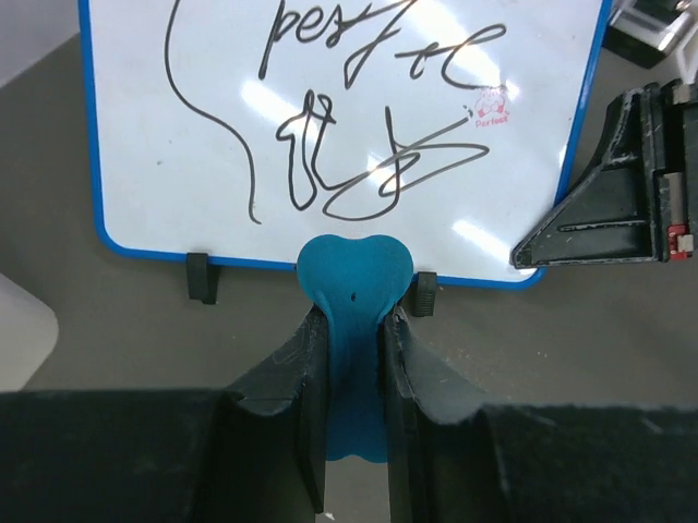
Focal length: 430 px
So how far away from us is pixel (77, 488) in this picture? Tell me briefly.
The camera is separated from pixel (77, 488) by 37mm.

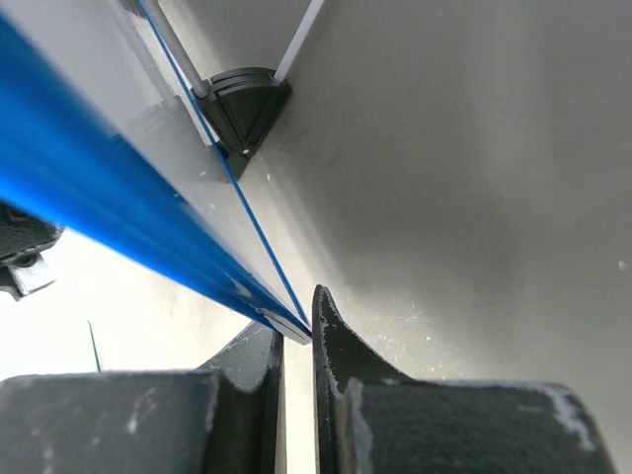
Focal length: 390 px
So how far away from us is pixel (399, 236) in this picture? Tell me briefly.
The camera is separated from pixel (399, 236) by 142mm.

